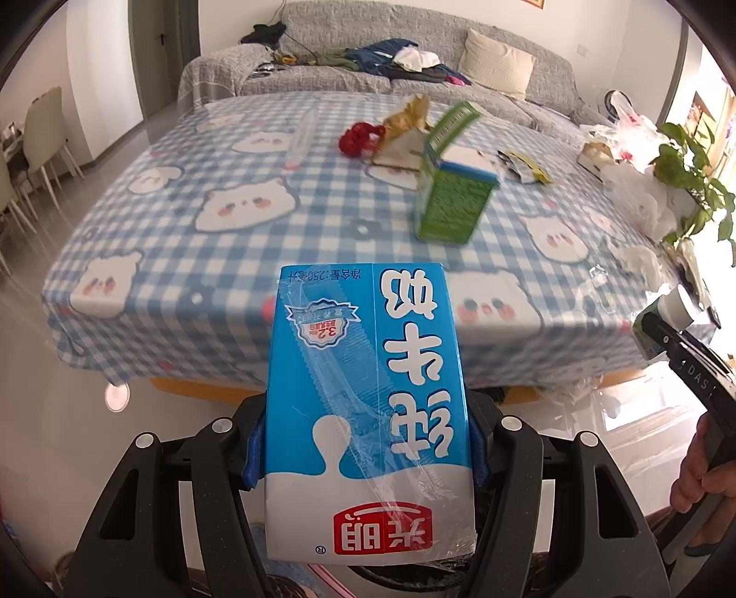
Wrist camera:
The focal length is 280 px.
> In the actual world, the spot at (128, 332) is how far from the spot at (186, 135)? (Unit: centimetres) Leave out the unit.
38.6
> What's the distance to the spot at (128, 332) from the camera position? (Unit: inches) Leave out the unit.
7.8
